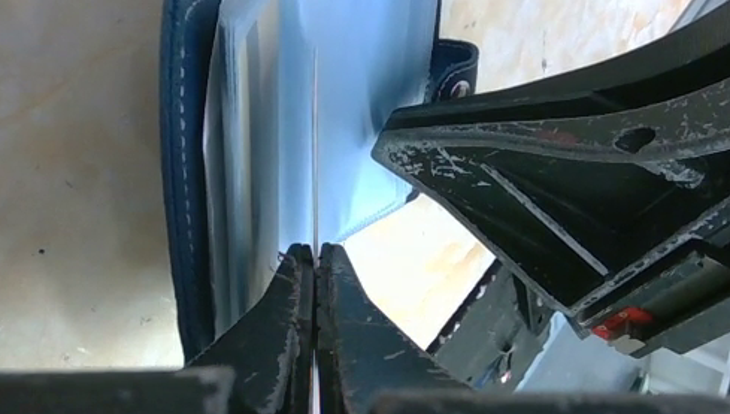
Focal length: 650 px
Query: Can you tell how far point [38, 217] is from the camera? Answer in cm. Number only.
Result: 14.0
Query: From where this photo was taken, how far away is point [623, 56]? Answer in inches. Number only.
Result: 7.3
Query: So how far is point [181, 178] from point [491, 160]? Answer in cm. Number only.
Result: 9.1
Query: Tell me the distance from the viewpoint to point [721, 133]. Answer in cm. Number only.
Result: 14.5
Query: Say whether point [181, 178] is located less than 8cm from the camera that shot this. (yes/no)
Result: no
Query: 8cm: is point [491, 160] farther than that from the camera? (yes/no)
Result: yes
